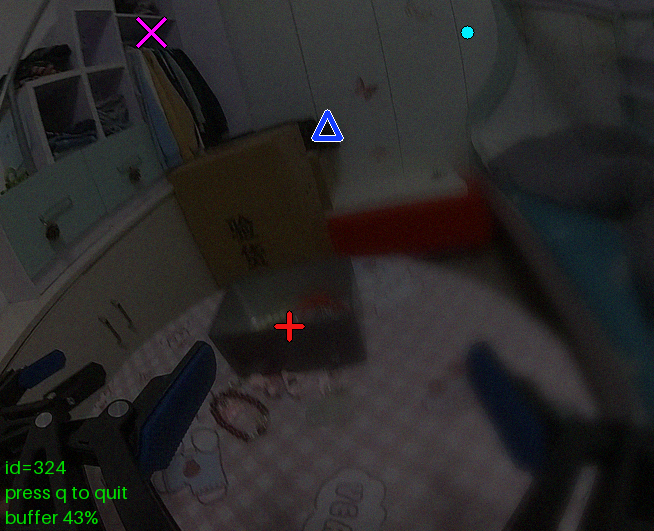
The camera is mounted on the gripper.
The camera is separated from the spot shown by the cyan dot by 1.09 m.
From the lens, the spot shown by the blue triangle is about 1.33 m away.
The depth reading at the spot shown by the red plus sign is 0.27 m.
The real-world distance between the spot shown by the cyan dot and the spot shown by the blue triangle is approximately 0.87 m.
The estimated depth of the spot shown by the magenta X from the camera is 1.09 m.
